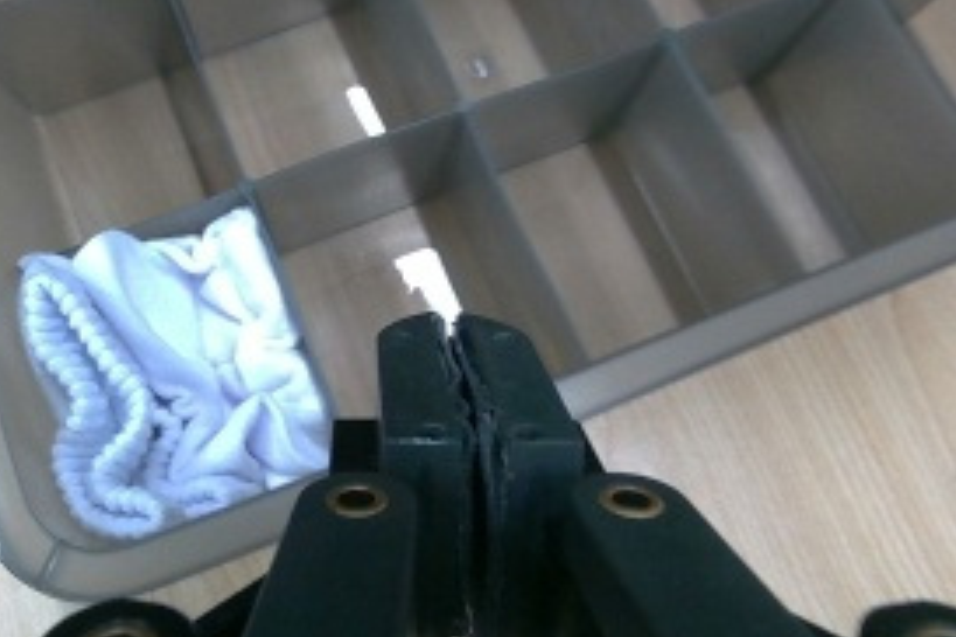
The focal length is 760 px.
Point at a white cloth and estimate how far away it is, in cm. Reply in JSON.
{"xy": [166, 372], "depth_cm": 17.9}
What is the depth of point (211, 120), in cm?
25.1
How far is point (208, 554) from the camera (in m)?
0.14
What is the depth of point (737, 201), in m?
0.20
